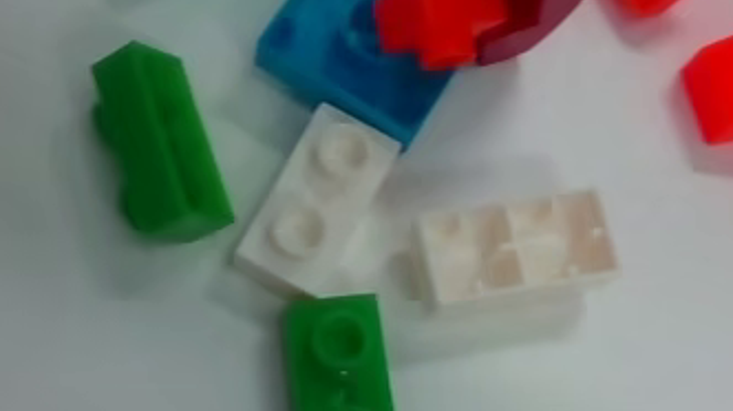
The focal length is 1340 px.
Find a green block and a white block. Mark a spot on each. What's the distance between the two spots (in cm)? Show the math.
Green block: pixel (336, 354), depth ~ 21.3 cm
White block: pixel (310, 215), depth ~ 22.1 cm
Offset across the image ~ 2.2 cm
Depth offset = 22.1 - 21.3 = 0.8 cm
Straight-line distance = sqrt(offset across the image**2 + depth offset**2) = sqrt(2.2**2 + 0.8**2) = 2.3 cm
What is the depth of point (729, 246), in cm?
23.6
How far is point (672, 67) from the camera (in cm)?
24.7
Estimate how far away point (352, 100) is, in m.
0.229
